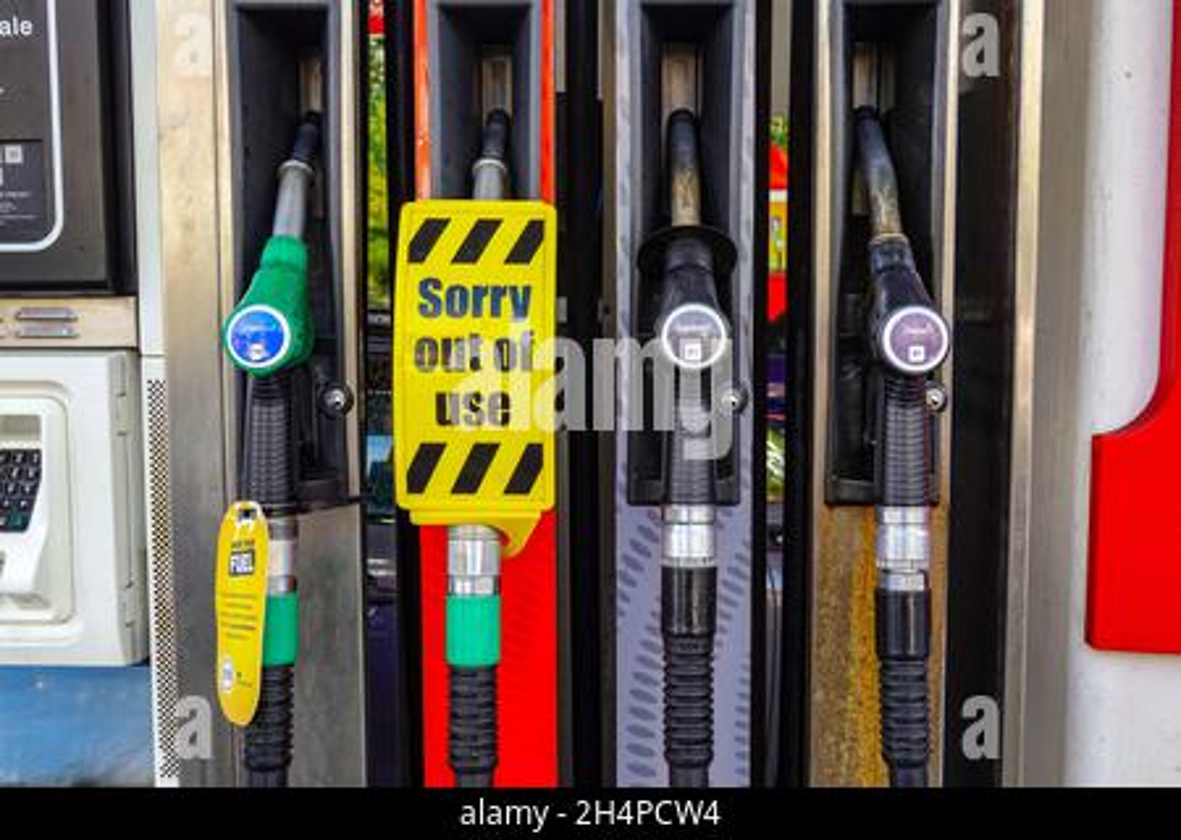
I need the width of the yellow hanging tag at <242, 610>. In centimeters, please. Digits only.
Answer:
3.8
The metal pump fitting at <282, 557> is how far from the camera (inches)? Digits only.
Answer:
50.1
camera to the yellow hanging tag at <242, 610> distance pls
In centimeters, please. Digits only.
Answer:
122.7
